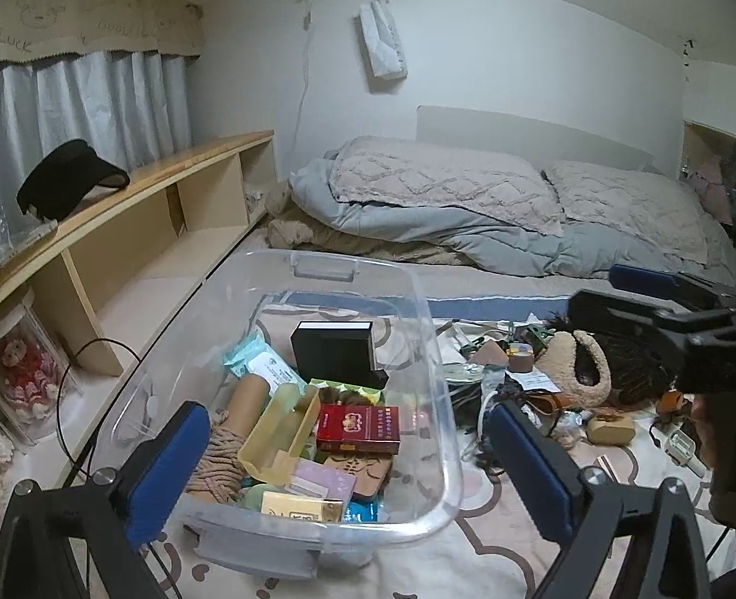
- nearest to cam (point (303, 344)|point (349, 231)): Point (303, 344).
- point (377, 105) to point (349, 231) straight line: 23.7 inches.
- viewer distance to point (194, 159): 26.4 inches.
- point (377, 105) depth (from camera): 43.7 inches.
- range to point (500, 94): 41.1 inches.
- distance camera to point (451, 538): 12.1 inches.
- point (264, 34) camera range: 37.2 inches.
